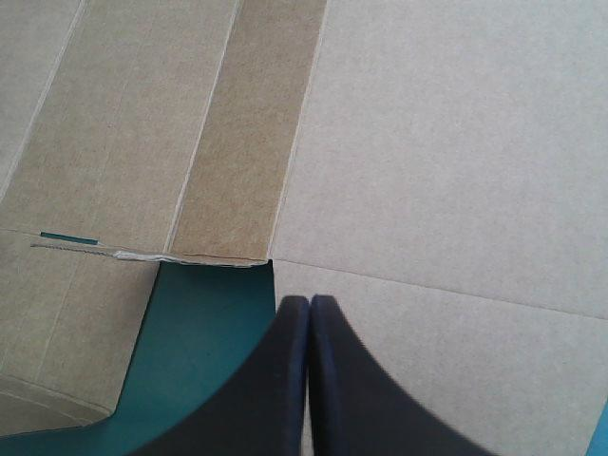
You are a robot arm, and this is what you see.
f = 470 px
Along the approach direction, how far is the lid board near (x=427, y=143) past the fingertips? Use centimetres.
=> ~17.6 centimetres
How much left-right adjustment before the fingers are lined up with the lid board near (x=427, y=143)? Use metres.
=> 0.074 metres to the right
